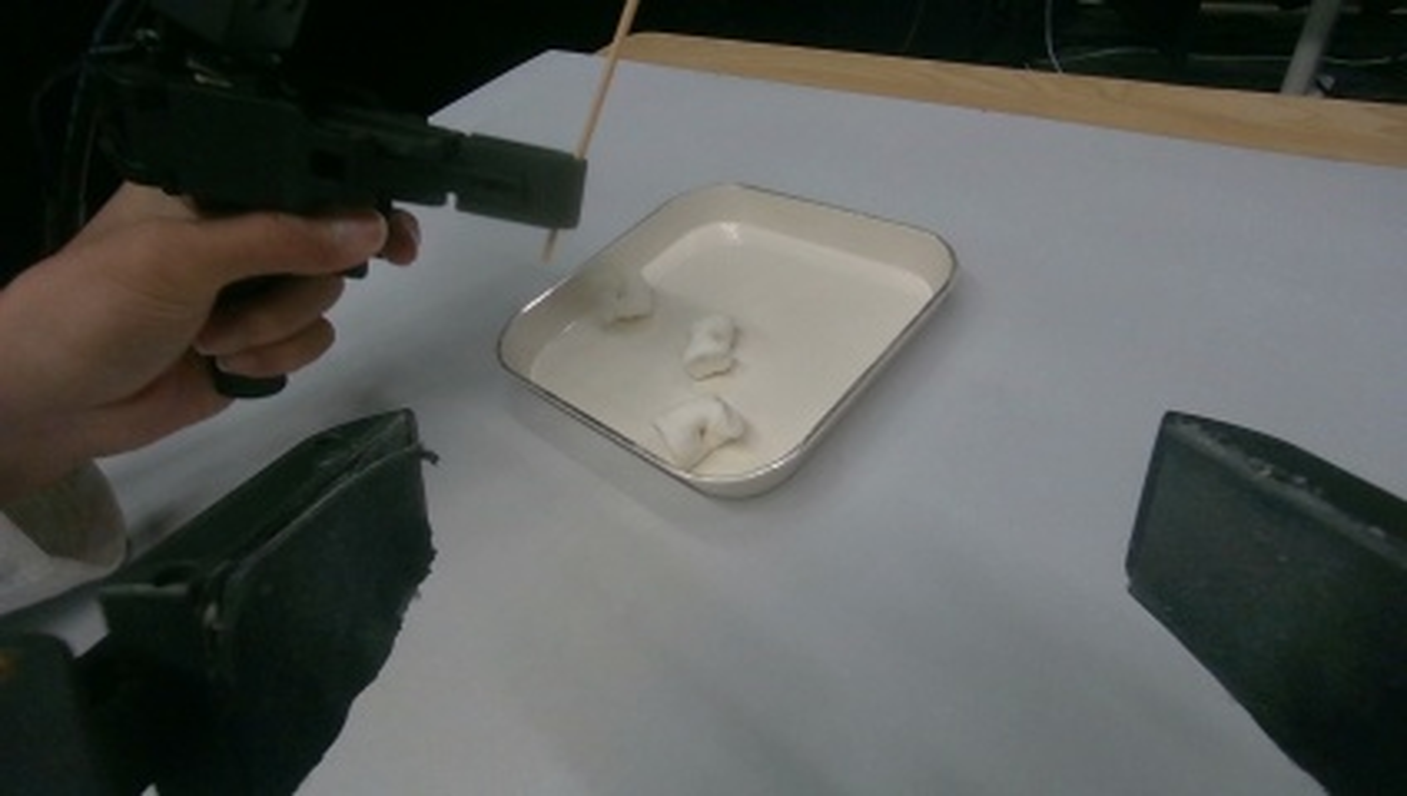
the white marshmallow @ x=701, y=422 how wide
Measure in inches.
around 1.0 in
Which of these is closer to the viewer: the tray or the white marshmallow @ x=701, y=422?
the white marshmallow
